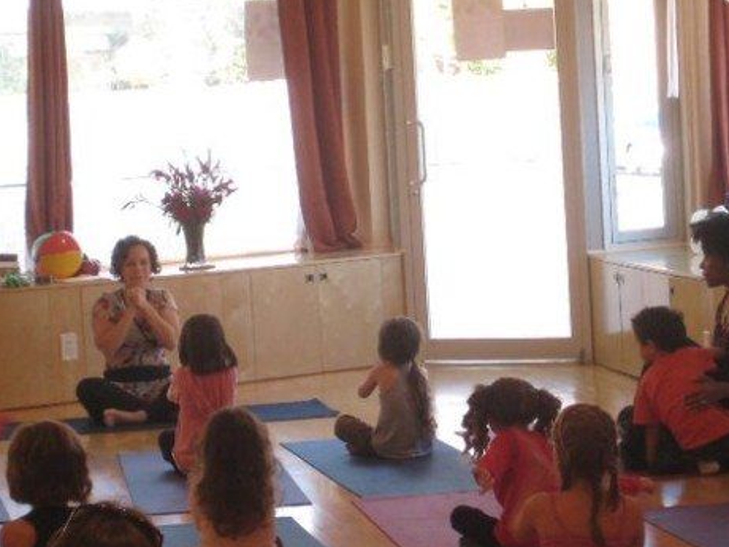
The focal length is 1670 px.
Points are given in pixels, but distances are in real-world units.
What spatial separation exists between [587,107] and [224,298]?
2241mm

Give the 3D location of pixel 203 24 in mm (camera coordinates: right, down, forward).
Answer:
(-922, -1427, 9612)

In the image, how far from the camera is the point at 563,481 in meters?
4.15

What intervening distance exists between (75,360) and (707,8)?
3937 millimetres

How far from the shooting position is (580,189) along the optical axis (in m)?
9.18

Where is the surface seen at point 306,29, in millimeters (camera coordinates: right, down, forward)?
(-328, -1383, 9481)

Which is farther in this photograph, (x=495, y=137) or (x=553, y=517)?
(x=495, y=137)

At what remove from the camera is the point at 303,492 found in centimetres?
651

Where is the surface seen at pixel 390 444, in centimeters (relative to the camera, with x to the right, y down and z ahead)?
(11, 71, 702)

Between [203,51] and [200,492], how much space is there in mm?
5090

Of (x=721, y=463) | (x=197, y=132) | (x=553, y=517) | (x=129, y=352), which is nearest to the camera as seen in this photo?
(x=553, y=517)

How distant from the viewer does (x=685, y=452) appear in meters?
6.49

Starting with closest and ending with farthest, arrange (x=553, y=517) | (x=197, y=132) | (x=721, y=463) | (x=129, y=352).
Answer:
(x=553, y=517)
(x=721, y=463)
(x=129, y=352)
(x=197, y=132)

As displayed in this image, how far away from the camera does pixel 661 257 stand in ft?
28.9

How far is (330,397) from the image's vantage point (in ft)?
28.2

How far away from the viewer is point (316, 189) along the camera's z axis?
952 centimetres

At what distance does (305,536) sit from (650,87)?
435 cm

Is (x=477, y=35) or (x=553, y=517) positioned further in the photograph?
(x=477, y=35)

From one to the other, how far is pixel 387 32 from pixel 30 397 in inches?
110

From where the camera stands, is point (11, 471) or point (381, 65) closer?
point (11, 471)

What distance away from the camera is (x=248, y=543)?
4.99 m

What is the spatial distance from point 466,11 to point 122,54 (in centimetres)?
196

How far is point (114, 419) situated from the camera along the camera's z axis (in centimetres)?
809
